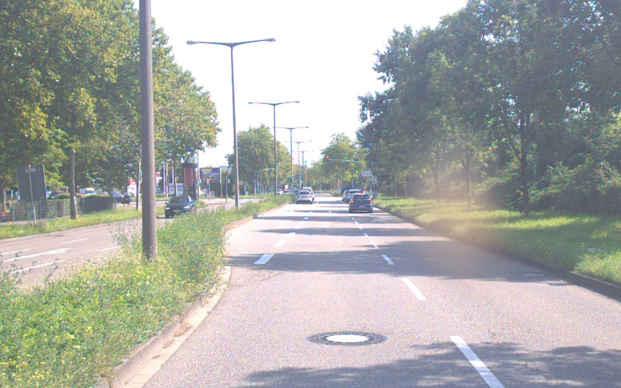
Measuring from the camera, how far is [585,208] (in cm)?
3274

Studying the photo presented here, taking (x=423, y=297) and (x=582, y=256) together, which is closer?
(x=423, y=297)

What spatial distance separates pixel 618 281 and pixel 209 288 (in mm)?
6447

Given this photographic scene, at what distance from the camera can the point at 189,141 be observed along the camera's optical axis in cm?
7625

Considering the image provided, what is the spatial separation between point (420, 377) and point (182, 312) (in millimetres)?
3400

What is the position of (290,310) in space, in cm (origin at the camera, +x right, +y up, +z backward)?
(-26, -144, -1033)

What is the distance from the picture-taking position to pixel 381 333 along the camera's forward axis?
28.3ft

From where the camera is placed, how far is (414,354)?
7.44m

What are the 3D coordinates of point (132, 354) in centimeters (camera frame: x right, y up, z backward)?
(-151, -130, -686)

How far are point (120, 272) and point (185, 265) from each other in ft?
3.92

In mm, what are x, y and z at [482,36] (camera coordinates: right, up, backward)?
(7993, 6990, -36223)

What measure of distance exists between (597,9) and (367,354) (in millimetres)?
13908

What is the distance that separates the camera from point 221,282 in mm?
13354

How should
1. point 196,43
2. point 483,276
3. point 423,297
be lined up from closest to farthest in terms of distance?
point 423,297 → point 483,276 → point 196,43

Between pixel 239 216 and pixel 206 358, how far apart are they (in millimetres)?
33570

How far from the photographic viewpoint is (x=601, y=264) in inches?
524

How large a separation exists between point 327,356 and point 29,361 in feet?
9.69

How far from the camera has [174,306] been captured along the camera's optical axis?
874 cm

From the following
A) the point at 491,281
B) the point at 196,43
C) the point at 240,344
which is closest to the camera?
the point at 240,344

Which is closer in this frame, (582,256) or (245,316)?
(245,316)

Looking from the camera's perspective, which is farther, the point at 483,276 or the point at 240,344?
the point at 483,276

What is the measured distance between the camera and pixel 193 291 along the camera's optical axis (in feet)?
32.1

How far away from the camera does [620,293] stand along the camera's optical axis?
11.7 m
